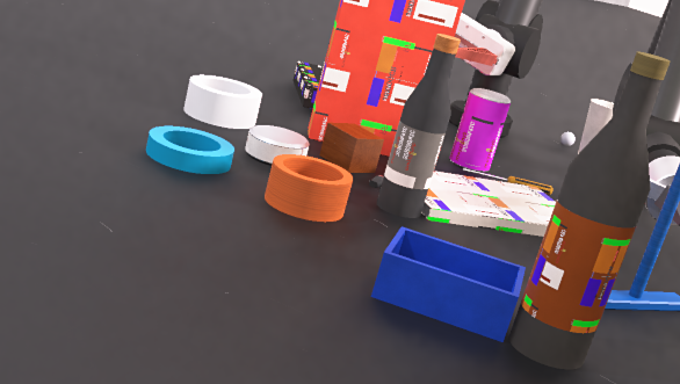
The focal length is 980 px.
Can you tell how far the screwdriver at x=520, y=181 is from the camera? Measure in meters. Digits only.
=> 1.53
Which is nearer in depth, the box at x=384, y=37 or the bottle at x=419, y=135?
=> bottle
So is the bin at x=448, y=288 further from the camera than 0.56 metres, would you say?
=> yes
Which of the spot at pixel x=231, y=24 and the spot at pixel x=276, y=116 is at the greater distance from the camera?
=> spot at pixel x=231, y=24
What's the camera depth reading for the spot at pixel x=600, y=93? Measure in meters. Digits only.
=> 2.69
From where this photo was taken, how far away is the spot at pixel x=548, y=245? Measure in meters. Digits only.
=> 0.94
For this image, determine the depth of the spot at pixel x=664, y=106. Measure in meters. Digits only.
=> 1.41
